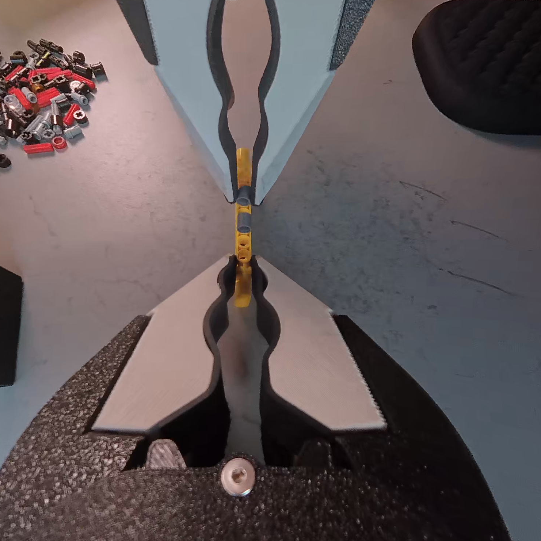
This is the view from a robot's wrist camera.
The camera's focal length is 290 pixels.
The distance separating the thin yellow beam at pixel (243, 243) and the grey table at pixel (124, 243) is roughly 7 cm.
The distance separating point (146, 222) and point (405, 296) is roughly 16 cm.
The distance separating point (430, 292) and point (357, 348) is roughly 12 cm.
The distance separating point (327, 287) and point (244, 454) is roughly 10 cm.
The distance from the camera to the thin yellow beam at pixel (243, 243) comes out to 15 cm.
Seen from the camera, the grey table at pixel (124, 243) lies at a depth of 17 cm.
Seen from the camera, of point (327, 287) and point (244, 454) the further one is point (327, 287).
